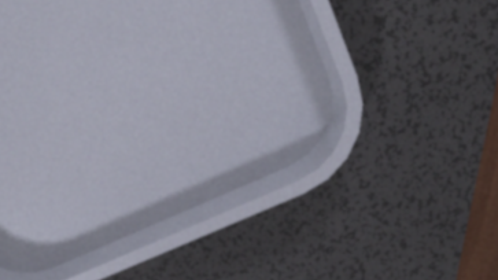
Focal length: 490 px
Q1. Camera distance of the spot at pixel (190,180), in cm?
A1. 22.3 cm

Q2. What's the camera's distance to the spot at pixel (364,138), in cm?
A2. 23.1 cm

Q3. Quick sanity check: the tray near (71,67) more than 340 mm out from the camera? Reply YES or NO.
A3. NO

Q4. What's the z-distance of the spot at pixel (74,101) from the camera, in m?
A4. 0.207 m

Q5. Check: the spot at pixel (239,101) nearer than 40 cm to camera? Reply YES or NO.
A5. YES

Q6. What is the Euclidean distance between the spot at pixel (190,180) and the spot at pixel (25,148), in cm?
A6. 7.6 cm

